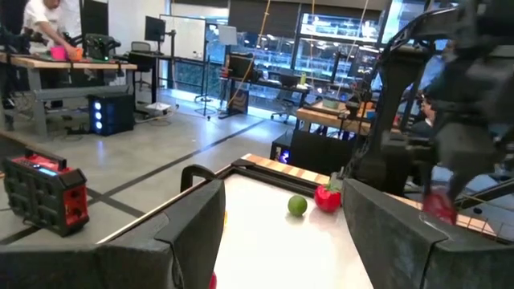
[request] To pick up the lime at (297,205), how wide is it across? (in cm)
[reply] approx. 4.6 cm
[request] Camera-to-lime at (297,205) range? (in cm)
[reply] approx. 61.9 cm
